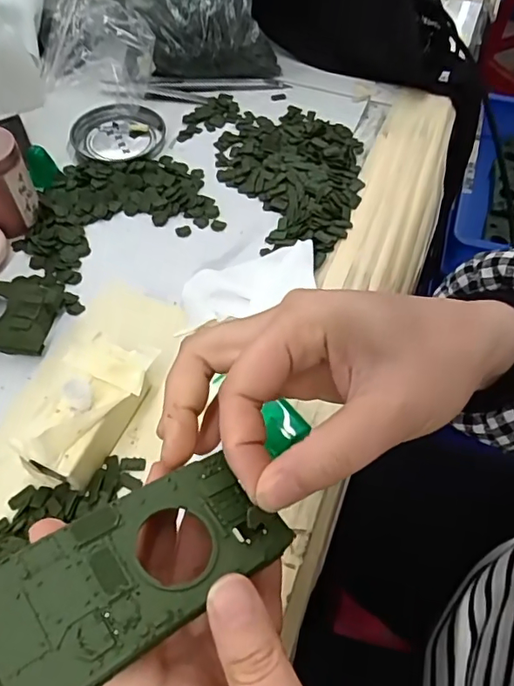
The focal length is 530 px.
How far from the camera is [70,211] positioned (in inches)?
16.20

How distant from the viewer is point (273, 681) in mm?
158

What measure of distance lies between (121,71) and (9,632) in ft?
1.505

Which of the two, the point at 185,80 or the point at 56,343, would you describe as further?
the point at 185,80

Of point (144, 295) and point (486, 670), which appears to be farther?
point (144, 295)

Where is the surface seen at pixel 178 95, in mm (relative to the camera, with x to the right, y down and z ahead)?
(-74, -234, 510)

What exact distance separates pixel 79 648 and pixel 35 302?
243 mm

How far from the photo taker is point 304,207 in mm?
413

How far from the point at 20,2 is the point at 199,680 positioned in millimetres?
581

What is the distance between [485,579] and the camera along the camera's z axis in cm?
33.8

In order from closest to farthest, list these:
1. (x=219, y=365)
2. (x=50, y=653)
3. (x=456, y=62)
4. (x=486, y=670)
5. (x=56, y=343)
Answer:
(x=50, y=653), (x=219, y=365), (x=486, y=670), (x=56, y=343), (x=456, y=62)

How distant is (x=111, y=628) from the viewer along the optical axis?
154 millimetres

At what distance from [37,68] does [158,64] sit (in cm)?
10.9

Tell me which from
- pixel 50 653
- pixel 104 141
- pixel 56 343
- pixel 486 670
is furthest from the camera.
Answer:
pixel 104 141

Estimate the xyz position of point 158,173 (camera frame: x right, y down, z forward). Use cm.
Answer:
(-7.9, -13.7, 43.5)

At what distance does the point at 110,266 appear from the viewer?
0.391 m

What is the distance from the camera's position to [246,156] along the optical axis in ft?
1.485

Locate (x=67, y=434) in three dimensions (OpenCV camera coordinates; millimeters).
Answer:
(-98, 47, 272)

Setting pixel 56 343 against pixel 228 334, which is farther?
pixel 56 343

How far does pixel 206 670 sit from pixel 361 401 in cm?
10.7

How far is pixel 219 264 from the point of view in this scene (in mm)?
391

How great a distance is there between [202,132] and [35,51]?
18.7cm

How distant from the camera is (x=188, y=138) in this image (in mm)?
476
